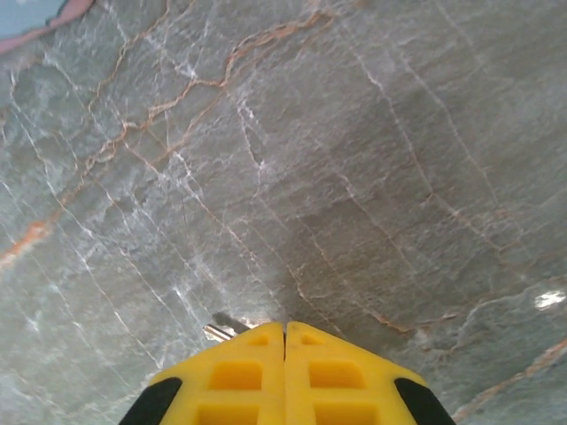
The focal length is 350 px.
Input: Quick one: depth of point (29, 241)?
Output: 121 mm
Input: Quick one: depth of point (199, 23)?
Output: 88 mm
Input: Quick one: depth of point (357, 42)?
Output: 78 mm
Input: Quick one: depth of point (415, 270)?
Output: 84 mm
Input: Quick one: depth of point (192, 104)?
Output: 93 mm
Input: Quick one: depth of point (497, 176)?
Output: 75 mm
